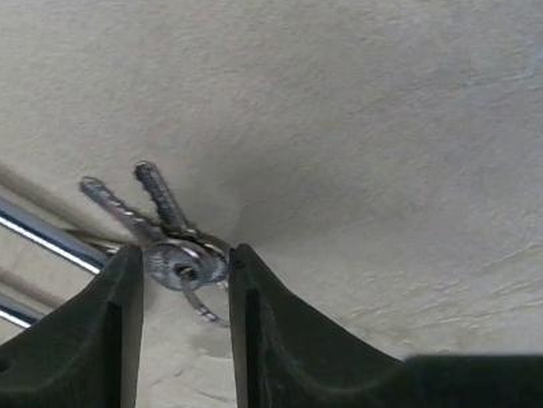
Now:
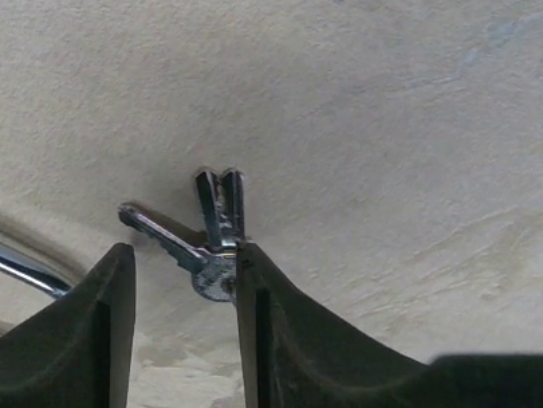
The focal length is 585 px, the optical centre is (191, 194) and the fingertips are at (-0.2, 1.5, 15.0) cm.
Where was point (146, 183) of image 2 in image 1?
[192, 175]
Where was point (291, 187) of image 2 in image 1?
[342, 186]
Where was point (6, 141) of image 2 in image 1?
[56, 130]
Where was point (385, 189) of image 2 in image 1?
[448, 194]
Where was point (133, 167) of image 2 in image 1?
[178, 159]
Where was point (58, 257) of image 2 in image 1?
[111, 242]
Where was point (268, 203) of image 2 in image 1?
[318, 202]
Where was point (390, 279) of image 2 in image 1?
[456, 291]
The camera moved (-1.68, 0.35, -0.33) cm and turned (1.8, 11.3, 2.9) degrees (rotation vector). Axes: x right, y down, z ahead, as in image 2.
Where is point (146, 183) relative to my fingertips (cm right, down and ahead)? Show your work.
In image 1: (192, 175)
Lens distortion: small
With the camera's turn undone = (192, 175) rotated by (-1.8, -11.3, -2.9) degrees = (75, 196)
Parallax in x = 75 - 146 = -71 px
Pixels from centre = 75 - 191 = -116 px
Depth = (focal length · move right - pixels from centre · move ahead) / parallax = (585 · (-1.68) - (-116) · (-0.33)) / (-71) = (-982.8 - 38.28) / (-71) = -1021.08 / (-71) = 14.4 cm
Right of the camera = (x - centre x) · depth / focal length = (146 - 191) · 14.4 / 585 = -1.1 cm
Down from the camera = (y - centre y) · depth / focal length = (183 - 194) · 14.4 / 585 = -0.3 cm
Offset = (right, down, depth) - fingertips = (-1.1, -0.3, 14.4) - (-0.2, 1.5, 15.0) = (-0.9, -1.8, -0.6) cm
Between the fingers? maybe
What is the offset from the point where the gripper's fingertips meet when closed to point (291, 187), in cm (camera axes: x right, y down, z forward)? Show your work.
In image 1: (342, 186)
Lens distortion: small
With the camera's turn undone = (342, 186) rotated by (-1.8, -11.3, -2.9) degrees = (223, 200)
Parallax in x = 223 - 291 = -68 px
Pixels from centre = 223 - 191 = 32 px
Depth = (focal length · move right - pixels from centre · move ahead) / parallax = (585 · (-1.68) - 32 · (-0.33)) / (-68) = (-982.8 - (-10.56)) / (-68) = -972.24 / (-68) = 14.3 cm
Right of the camera = (x - centre x) · depth / focal length = (291 - 191) · 14.3 / 585 = 2.4 cm
Down from the camera = (y - centre y) · depth / focal length = (187 - 194) · 14.3 / 585 = -0.2 cm
Offset = (right, down, depth) - fingertips = (2.4, -0.2, 14.3) - (-0.2, 1.5, 15.0) = (2.6, -1.7, -0.7) cm
Between the fingers? maybe
